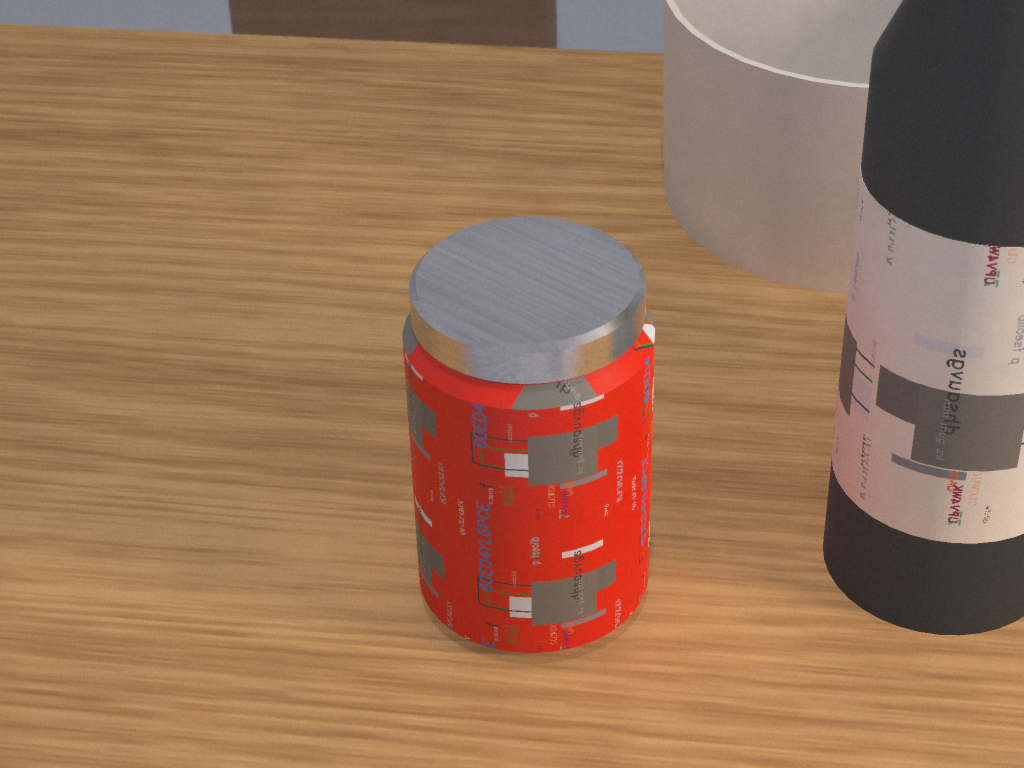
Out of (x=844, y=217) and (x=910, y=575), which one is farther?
(x=844, y=217)

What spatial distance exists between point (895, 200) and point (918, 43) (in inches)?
1.81

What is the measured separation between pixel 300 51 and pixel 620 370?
1.447ft

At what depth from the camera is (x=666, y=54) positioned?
797 mm

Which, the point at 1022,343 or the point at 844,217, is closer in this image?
the point at 1022,343

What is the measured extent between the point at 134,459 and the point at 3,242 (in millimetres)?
166

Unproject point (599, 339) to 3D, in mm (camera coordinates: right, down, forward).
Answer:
(25, -13, 555)

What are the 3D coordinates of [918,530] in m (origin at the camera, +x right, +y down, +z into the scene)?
(0.127, 0.046, 0.606)

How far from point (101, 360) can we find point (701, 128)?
0.834 ft

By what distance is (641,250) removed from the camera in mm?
810

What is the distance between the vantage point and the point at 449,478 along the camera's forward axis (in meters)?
0.59

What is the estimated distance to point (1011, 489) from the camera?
0.59 m

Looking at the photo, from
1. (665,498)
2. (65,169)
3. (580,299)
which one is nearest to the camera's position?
(580,299)

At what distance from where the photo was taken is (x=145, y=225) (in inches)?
32.85

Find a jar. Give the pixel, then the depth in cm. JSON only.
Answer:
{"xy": [530, 431], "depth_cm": 56.4}

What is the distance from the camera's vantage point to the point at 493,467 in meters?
0.57

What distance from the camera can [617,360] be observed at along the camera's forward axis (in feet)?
1.87

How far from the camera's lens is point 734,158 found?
769 mm
